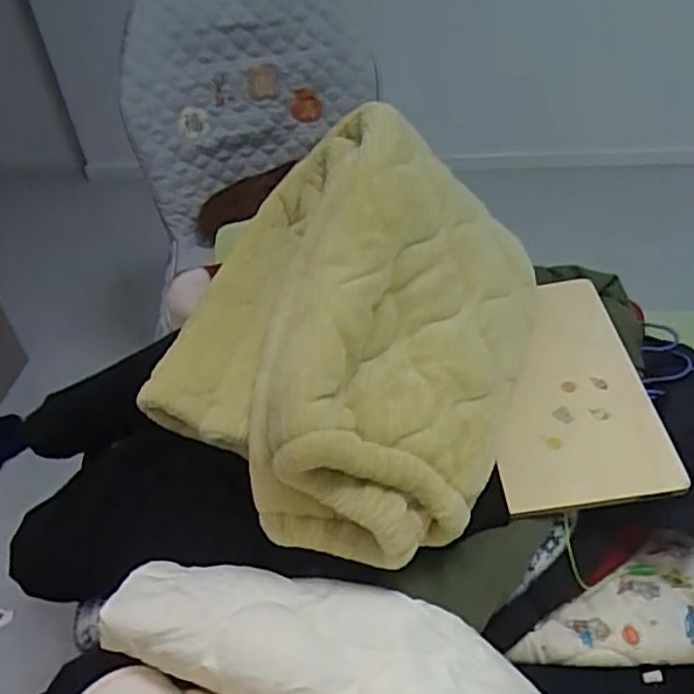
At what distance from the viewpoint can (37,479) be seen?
1.433m

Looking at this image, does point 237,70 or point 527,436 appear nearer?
point 527,436

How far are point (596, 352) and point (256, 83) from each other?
0.837 metres

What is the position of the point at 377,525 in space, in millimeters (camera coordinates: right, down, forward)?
(25, 141, 518)

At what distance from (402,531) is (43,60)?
2168mm

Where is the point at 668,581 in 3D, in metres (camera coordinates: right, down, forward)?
(0.312, 0.227, 0.633)

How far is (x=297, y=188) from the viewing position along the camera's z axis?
76.3 centimetres

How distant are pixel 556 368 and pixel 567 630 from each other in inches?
10.07

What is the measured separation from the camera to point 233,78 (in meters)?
1.238

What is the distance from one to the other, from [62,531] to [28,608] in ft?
1.606

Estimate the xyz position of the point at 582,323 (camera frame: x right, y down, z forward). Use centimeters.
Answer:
(27.2, -2.8, 75.5)

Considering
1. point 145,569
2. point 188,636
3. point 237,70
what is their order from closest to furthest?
point 188,636
point 145,569
point 237,70

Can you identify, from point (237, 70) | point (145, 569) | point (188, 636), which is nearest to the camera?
point (188, 636)

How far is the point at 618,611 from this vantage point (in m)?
0.620

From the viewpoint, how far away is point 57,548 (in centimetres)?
76.8

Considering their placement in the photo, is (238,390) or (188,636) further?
(238,390)

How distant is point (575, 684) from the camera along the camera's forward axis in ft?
2.024

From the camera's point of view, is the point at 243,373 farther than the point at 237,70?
No

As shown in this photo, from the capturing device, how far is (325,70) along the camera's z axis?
1.277 m

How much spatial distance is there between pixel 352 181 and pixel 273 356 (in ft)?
0.612

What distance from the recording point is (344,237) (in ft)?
1.953

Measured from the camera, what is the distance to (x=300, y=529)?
0.543 meters

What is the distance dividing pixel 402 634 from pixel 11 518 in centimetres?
116.9
